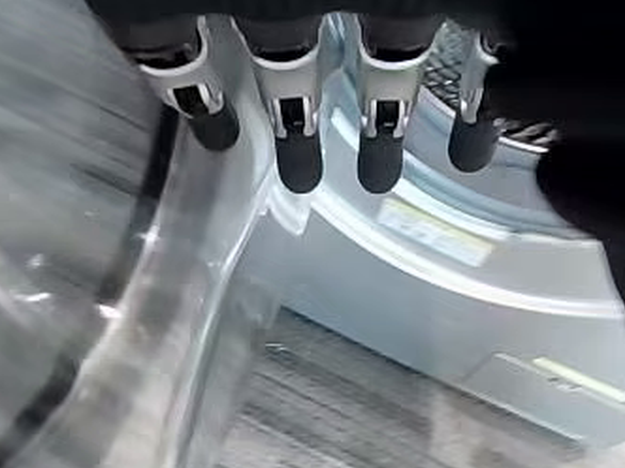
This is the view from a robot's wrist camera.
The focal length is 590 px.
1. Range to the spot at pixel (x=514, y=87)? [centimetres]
about 6.7 centimetres
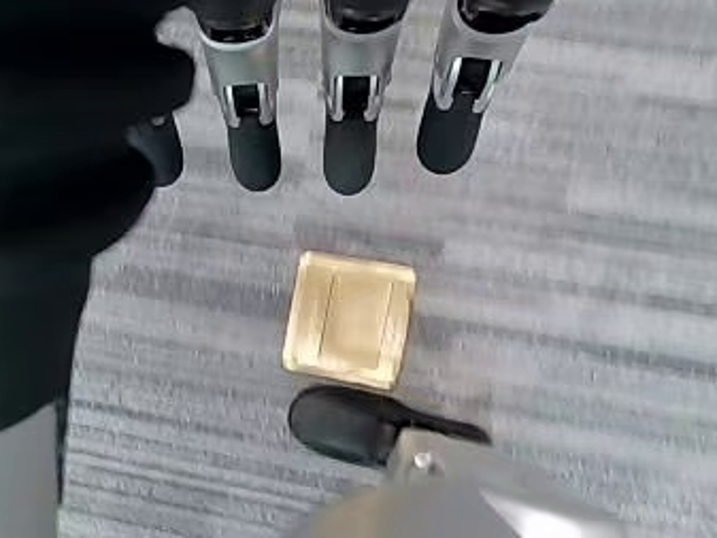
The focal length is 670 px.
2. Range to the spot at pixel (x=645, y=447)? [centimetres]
about 60.4 centimetres
